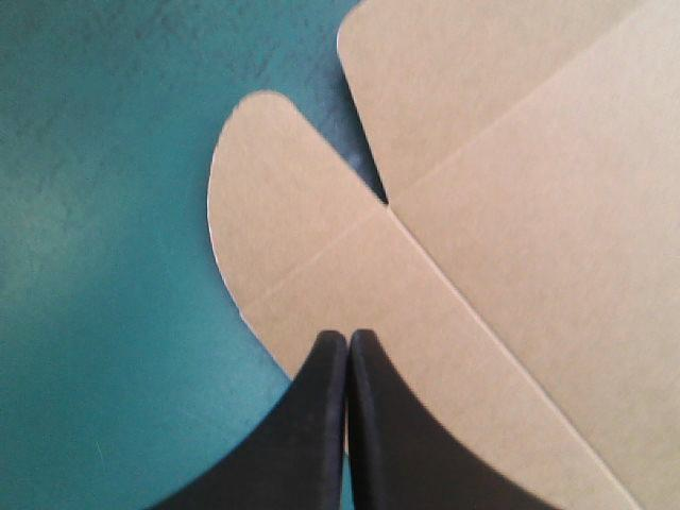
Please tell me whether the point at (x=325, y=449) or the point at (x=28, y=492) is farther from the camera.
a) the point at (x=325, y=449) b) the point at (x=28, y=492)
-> b) the point at (x=28, y=492)
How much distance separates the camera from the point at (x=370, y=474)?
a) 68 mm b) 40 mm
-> a) 68 mm
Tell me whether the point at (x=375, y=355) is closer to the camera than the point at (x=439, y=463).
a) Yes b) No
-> b) No
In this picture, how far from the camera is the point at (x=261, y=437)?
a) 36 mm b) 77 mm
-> b) 77 mm
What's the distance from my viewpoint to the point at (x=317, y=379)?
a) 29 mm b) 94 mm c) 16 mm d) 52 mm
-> b) 94 mm
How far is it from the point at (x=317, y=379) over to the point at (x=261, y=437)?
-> 19 mm
